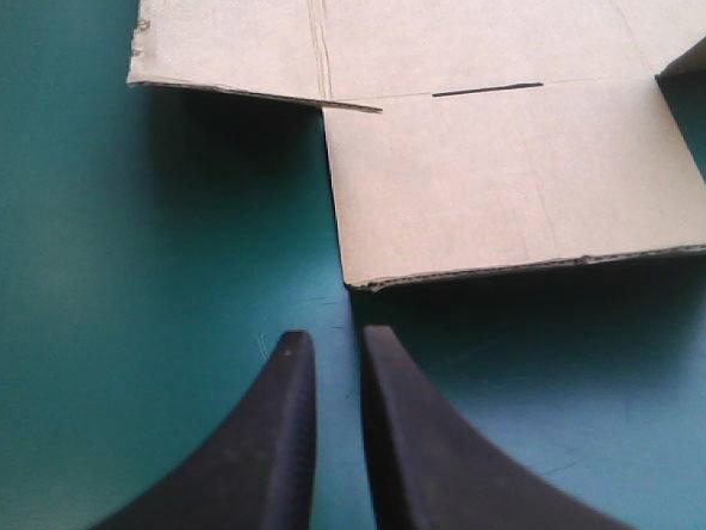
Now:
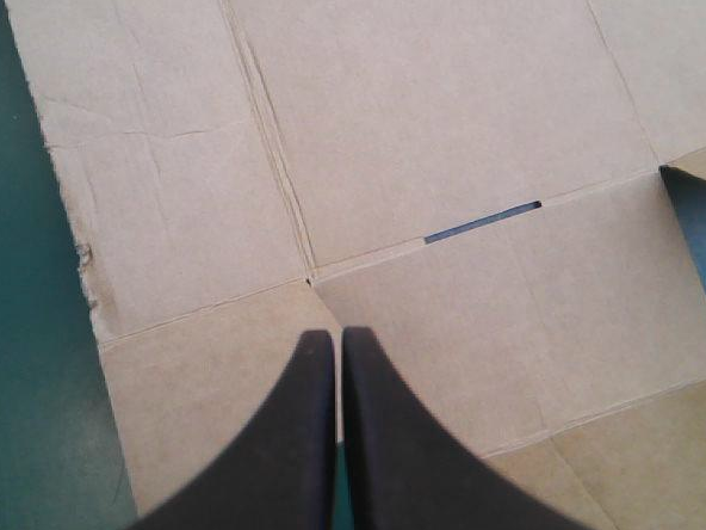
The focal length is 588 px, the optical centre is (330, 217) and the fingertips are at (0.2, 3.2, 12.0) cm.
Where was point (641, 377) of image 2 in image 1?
[632, 233]
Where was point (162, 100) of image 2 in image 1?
out of view
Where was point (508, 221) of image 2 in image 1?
[510, 92]
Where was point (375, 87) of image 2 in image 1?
out of view
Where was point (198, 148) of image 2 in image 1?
out of view
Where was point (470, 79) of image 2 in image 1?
[491, 2]
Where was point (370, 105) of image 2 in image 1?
[403, 7]
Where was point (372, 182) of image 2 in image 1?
[394, 53]
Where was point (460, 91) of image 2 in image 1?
[481, 8]
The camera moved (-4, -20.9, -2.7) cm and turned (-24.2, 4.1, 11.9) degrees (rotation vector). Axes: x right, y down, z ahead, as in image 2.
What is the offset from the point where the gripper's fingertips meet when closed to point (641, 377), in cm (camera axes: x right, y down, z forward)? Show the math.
Same point in image 1: (632, 233)
Lens distortion: small
With the camera's turn undone = (632, 233) rotated by (24.2, -4.1, -11.9) degrees = (578, -88)
Shift in y = -88 − 377 = -465 px
Pixels from centre = -88 − 217 = -305 px
Depth = (focal length × move down − pixels from centre × move ahead) / shift = (588 × (-20.9) − (-305) × (-2.7)) / (-465) = (-12289.2 − 823.5) / (-465) = -13112.7 / (-465) = 28.2 cm
Right of the camera ≈ 14.7 cm
Down from the camera ≈ 7.6 cm
Offset = (right, down, depth) − fingertips = (14.7, 7.6, 28.2) − (0.2, 3.2, 12.0) = (14.5, 4.4, 16.2) cm
Between the fingers? no
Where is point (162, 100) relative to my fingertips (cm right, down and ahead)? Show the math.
Same point in image 1: out of view, so can't triangulate
Depth ≈ 30.3 cm
Right of the camera = (x − centre x) × depth / focal length = (162 − 330) × 30.3 / 588 = -8.7 cm
Down from the camera = (y − centre y) × depth / focal length = (100 − 217) × 30.3 / 588 = -6.0 cm
Offset = (right, down, depth) − fingertips = (-8.7, -6.0, 30.3) − (0.2, 3.2, 12.0) = (-8.9, -9.2, 18.3) cm
Between the fingers? no
